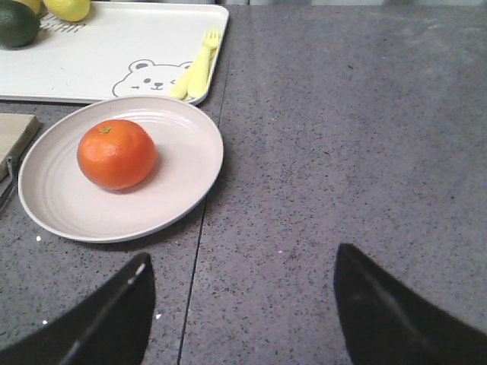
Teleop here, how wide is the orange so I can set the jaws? 7.0 centimetres
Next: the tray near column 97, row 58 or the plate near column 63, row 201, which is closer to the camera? the plate
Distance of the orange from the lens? 35.1 centimetres
